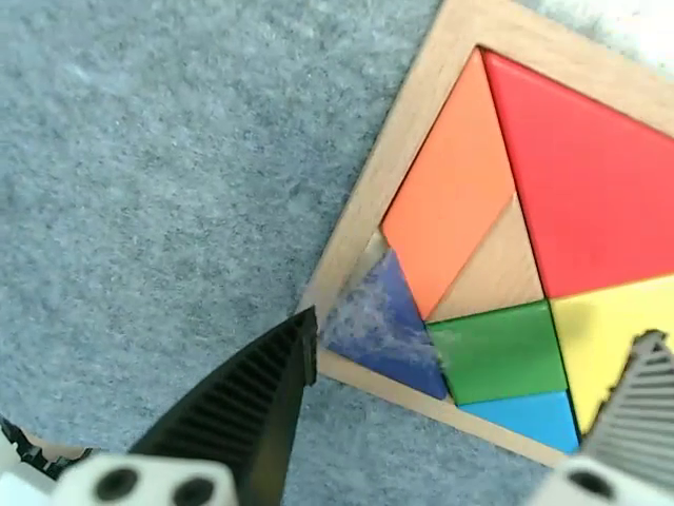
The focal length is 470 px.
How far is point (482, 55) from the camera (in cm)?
10.6
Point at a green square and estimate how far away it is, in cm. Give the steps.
Location: (499, 353)
Opposite edges: (442, 368), (557, 344)
Size in the image = √((557 - 442)² + (368 - 344)²) = 117 px
Real size ≈ 3.5 cm
Distance = focal length · real size / size in the image = 470 · 3.5 / 117 = 14.1 cm
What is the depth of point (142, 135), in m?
0.137
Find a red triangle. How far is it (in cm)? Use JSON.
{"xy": [593, 171], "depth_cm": 11.5}
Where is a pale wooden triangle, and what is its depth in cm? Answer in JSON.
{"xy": [499, 278], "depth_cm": 13.3}
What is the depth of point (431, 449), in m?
0.188
